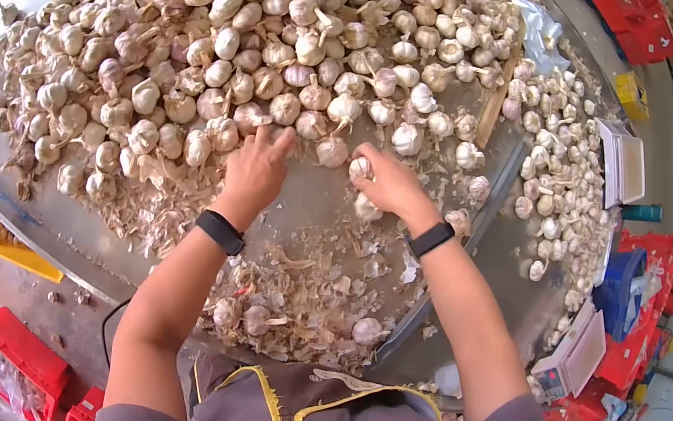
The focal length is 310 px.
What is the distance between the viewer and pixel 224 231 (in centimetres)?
35.2

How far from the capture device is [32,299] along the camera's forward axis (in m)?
1.029

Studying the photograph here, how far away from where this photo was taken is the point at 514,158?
0.633m

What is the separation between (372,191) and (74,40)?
546 millimetres

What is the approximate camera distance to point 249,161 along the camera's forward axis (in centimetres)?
39.3

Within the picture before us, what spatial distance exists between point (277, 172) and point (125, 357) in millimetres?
301

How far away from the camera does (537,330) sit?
2.793ft

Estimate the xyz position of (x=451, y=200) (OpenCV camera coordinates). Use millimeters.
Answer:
(237, -18, 604)

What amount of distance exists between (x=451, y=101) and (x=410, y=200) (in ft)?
1.086

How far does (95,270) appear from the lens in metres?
0.414

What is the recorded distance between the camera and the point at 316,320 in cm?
52.7

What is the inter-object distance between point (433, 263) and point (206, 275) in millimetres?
279

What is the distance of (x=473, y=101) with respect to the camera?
62.1cm

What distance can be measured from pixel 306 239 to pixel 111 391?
1.255 ft

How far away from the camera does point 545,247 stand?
0.685 m

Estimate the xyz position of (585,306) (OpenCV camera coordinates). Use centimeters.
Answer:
(87.5, 34.6, 76.6)

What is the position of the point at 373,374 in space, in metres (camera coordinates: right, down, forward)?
(0.083, 0.345, 0.579)

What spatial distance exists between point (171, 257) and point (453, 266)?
338mm
